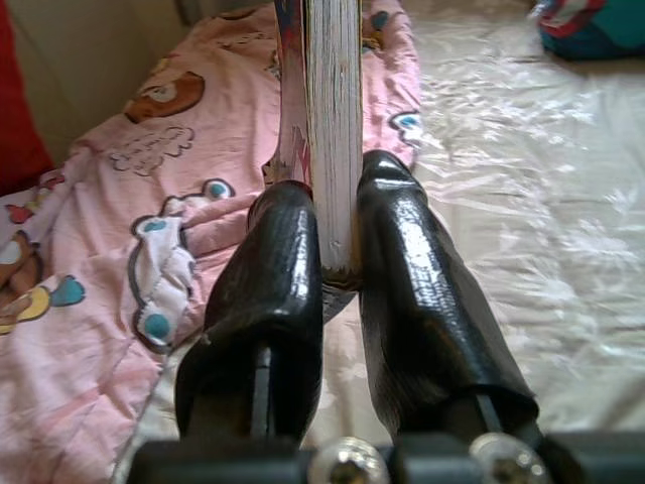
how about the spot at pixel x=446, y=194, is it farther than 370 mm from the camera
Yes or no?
yes
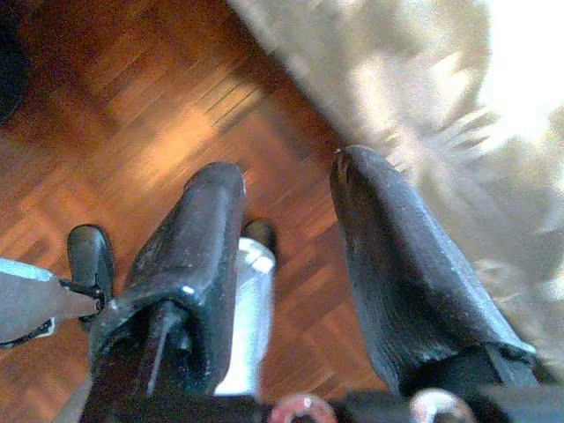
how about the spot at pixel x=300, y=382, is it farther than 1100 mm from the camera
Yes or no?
no
